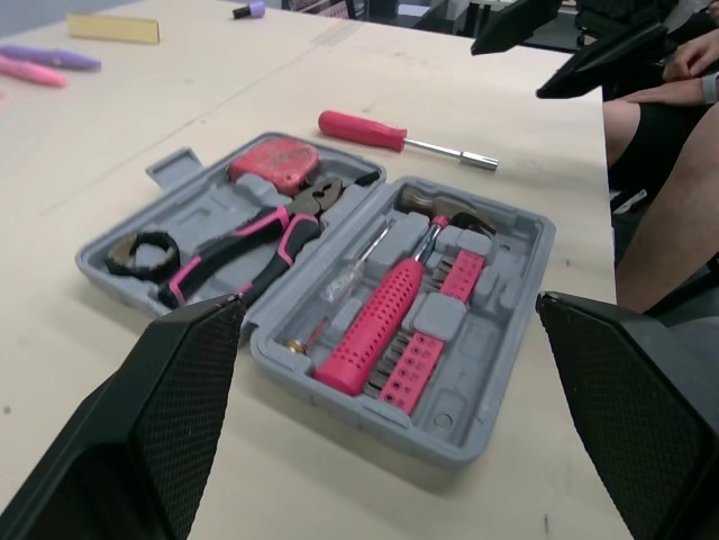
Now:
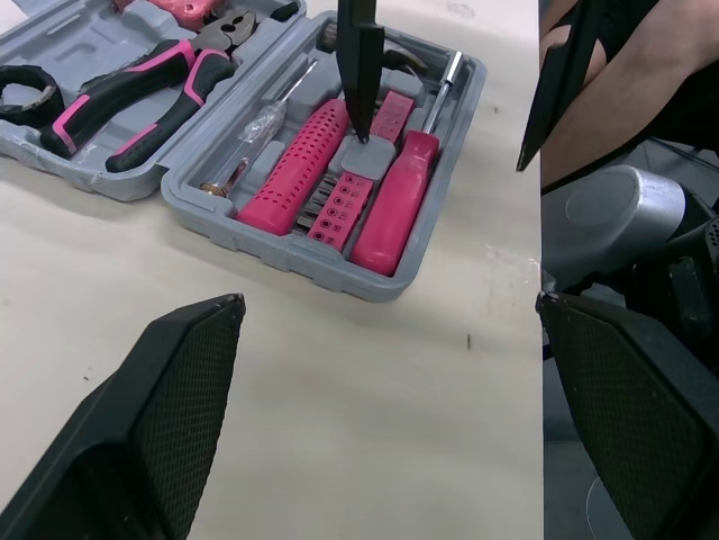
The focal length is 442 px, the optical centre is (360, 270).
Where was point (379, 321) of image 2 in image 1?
[448, 494]
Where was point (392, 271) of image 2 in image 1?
[461, 440]
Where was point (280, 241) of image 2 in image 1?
[352, 402]
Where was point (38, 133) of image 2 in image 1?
[157, 289]
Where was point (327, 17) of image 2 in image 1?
[404, 182]
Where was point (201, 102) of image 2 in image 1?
[291, 262]
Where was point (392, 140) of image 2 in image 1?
[463, 299]
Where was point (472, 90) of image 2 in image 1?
[542, 248]
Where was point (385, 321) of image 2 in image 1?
[455, 494]
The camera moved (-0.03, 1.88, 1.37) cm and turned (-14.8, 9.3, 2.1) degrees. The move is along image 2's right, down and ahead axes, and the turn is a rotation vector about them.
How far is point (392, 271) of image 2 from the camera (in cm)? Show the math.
Match in image 1: (461, 440)
Lens distortion: small
With the camera's turn undone = (461, 440) rotated by (14.8, -9.3, -2.1) degrees = (387, 314)
Disparity in y = 314 - 271 = 43 px
Pixels from centre = 314 - 270 = 44 px
Depth = (focal length × move down - pixels from centre × move ahead) / disparity = (442 × 1.88 - 44 × 1.37) / 43 = (830.96 - 60.28) / 43 = 770.68 / 43 = 17.9 cm
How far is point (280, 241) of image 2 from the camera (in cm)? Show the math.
Match in image 1: (352, 402)
Lens distortion: small
With the camera's turn undone = (352, 402) rotated by (14.8, -9.3, -2.1) degrees = (284, 286)
Disparity in y = 286 - 241 = 45 px
Pixels from centre = 286 - 270 = 16 px
Depth = (focal length × move down - pixels from centre × move ahead) / disparity = (442 × 1.88 - 16 × 1.37) / 45 = (830.96 - 21.92) / 45 = 809.04 / 45 = 18.0 cm
